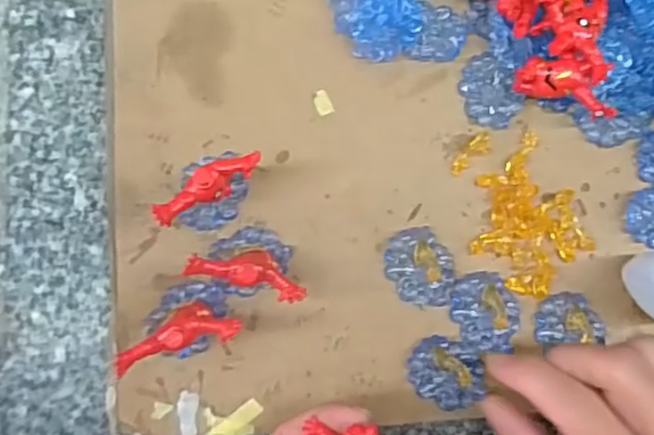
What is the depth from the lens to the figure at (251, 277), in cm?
29.1
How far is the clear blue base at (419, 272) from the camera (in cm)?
31.5
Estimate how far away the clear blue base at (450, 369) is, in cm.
30.9
